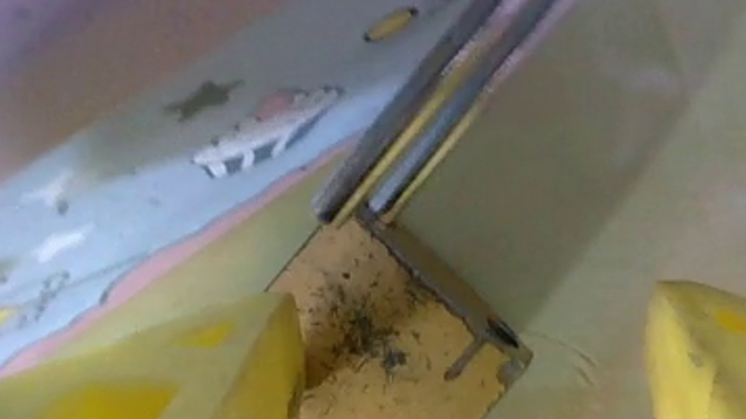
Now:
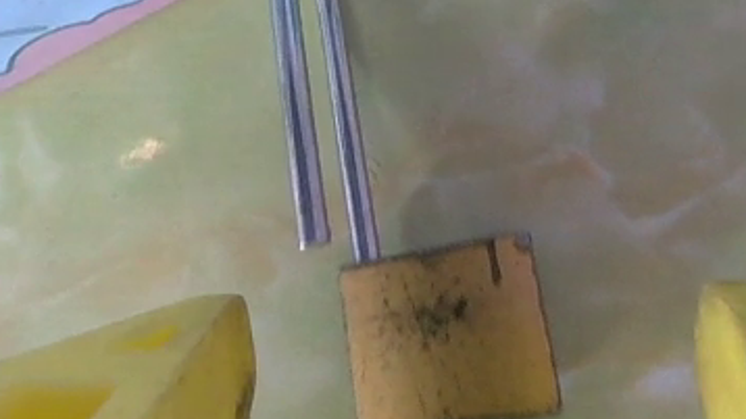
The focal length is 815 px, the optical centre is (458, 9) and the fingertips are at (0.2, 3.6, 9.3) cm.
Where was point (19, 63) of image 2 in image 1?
[114, 293]
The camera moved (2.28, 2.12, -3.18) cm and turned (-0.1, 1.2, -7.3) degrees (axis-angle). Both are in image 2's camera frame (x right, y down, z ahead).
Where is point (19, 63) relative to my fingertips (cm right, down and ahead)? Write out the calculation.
Match in image 1: (114, 293)
Lens distortion: small
With the camera's turn undone = (114, 293) rotated by (0.1, -1.2, 7.3) degrees = (60, 247)
Parallax in y = 247 - 63 = 184 px
Pixels from centre = 247 - 9 = 238 px
Depth = (focal length * move down - pixels from centre * move ahead) / parallax = (815 * 2.12 - 238 * (-3.18)) / 184 = (1727.8 - (-756.84)) / 184 = 2484.64 / 184 = 13.5 cm
Right of the camera = (x - centre x) * depth / focal length = (19 - 458) * 13.5 / 815 = -7.3 cm
Down from the camera = (y - centre y) * depth / focal length = (63 - 9) * 13.5 / 815 = 0.9 cm
From the fingertips = (right, down, depth) - fingertips = (-7.3, 0.9, 13.5) - (0.2, 3.6, 9.3) = (-7.5, -2.7, 4.2) cm
Would closing now pinch that exact spot? no
